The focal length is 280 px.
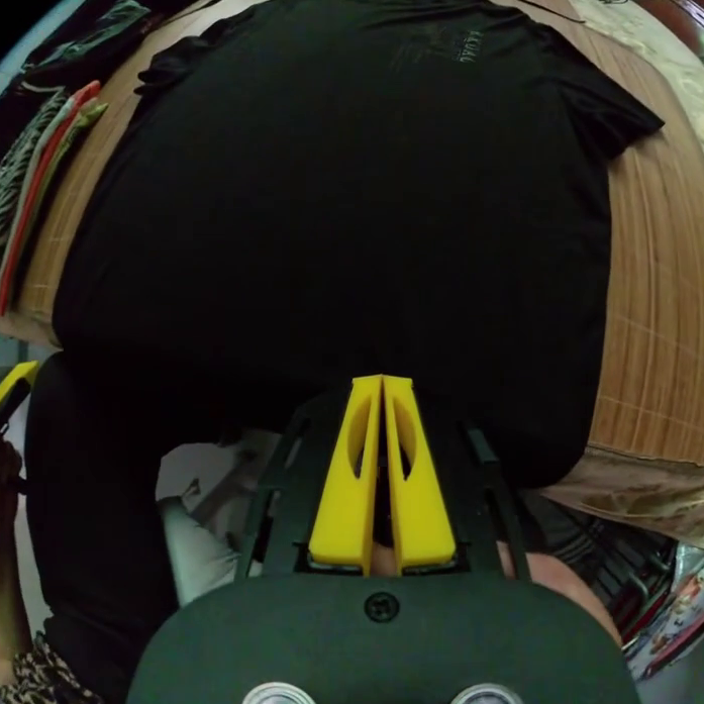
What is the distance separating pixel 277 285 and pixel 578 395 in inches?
9.90

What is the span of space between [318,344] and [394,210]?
0.120 m

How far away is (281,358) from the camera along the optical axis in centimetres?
20.9

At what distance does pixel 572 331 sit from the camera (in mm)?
177

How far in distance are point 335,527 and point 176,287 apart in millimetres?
253

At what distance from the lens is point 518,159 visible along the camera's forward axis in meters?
0.195

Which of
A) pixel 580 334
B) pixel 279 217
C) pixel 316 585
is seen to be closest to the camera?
pixel 316 585

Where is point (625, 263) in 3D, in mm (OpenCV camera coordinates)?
(250, -96, 177)

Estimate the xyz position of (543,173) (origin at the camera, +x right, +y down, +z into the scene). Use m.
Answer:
(0.165, -0.171, 0.190)

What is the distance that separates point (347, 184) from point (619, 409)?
11.86 inches

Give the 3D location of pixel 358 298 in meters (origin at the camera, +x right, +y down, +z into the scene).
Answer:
(0.004, -0.039, 0.204)

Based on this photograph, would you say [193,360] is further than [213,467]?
No

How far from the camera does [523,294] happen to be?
186 mm

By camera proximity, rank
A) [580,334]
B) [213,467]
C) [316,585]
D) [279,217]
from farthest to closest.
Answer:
[213,467]
[279,217]
[580,334]
[316,585]

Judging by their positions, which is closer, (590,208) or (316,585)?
(316,585)

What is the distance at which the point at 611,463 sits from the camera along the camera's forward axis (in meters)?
0.166

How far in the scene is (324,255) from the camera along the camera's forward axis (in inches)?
8.29

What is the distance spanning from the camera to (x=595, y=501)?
0.236 metres

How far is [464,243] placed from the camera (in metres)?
0.196

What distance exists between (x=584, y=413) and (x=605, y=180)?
0.234m

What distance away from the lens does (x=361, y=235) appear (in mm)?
208

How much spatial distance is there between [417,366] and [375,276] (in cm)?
7.3
